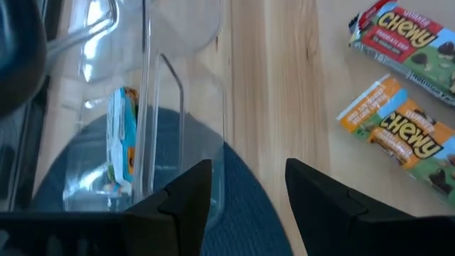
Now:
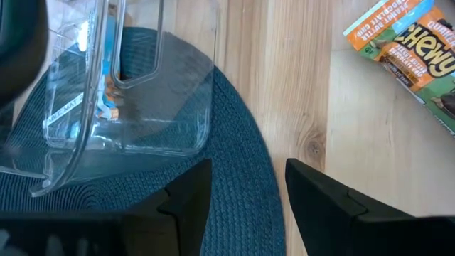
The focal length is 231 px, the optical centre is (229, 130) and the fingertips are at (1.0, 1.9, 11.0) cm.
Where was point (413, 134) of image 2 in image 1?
[412, 204]
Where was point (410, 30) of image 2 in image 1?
[392, 118]
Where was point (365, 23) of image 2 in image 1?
[353, 110]
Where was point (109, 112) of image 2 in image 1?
[128, 186]
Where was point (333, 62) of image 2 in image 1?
[331, 140]
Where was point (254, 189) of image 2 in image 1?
[270, 255]
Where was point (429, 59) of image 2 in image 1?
[412, 142]
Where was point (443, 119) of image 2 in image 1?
[436, 196]
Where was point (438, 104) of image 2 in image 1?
[428, 182]
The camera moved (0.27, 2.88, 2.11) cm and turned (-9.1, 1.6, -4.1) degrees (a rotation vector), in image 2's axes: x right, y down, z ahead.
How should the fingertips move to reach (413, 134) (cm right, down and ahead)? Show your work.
In image 1: (412, 204)
Lens distortion: small
Corrected for the turn = (412, 204) rotated by (9.1, -1.6, 4.1) degrees = (391, 176)
Shift in y = 176 − 134 = 42 px
Pixels from centre = 176 − 130 = 46 px
Depth = (focal length × move down − pixels from centre × move ahead) / shift = (231 × 2.88 − 46 × 2.11) / 42 = (665.28 − 97.06) / 42 = 568.22 / 42 = 13.5 cm
Right of the camera ≈ 10.9 cm
Down from the camera ≈ 0.2 cm
From the fingertips = (right, down, depth) − fingertips = (10.9, 0.2, 13.5) − (1.0, 1.9, 11.0) = (9.9, -1.7, 2.5) cm
Would closing now pinch that exact spot? no
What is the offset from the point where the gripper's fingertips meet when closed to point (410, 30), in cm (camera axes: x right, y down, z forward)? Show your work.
In image 1: (392, 118)
Lens distortion: small
Corrected for the turn = (392, 118) rotated by (9.1, -1.6, 4.1) degrees = (387, 93)
Shift in y = 93 − 30 = 63 px
Pixels from centre = 93 − 130 = -37 px
Depth = (focal length × move down − pixels from centre × move ahead) / shift = (231 × 2.88 − (-37) × 2.11) / 63 = (665.28 − (-78.07)) / 63 = 743.35 / 63 = 11.8 cm
Right of the camera ≈ 9.4 cm
Down from the camera ≈ -5.2 cm
From the fingertips = (right, down, depth) − fingertips = (9.4, -5.2, 11.8) − (1.0, 1.9, 11.0) = (8.4, -7.1, 0.8) cm
Would closing now pinch that exact spot? no
